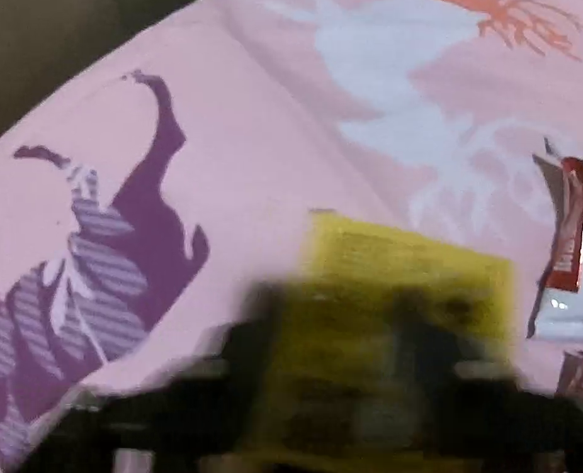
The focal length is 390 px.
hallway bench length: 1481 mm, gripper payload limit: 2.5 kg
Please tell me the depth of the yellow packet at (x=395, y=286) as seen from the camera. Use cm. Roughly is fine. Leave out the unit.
13

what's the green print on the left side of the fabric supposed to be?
The print on the left is purple, not green, and looks like a flower or leaf shape.

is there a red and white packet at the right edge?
Yes, a red and white packet is partly in view at the right edge.

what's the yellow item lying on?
on the pale pink patterned fabric

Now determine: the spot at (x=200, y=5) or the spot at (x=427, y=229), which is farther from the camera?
spot at (x=200, y=5)

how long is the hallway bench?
The hallway bench is 1481 mm long.

